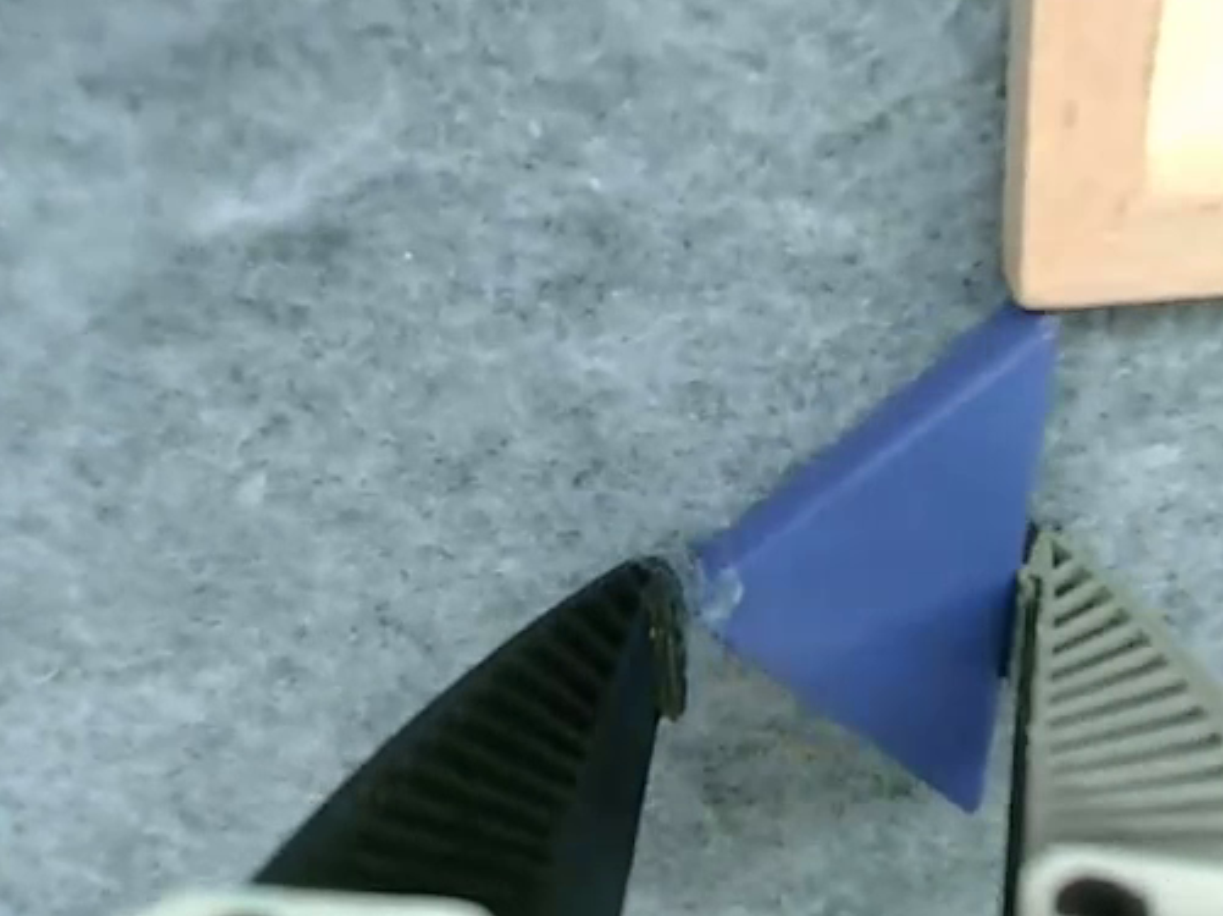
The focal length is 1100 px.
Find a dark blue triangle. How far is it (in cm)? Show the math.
Pixel: (901, 536)
Edge pixels: (739, 515), (1021, 563)
Span in pixels = sqrt((1021 - 739)^2 + (563 - 515)^2) = 286 px
True span ≈ 2.9 cm
Distance = focal length * true span / span in pixels = 1100 * 2.9 / 286 = 11.2 cm
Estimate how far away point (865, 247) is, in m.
0.10
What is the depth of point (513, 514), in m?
0.12
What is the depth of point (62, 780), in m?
0.14
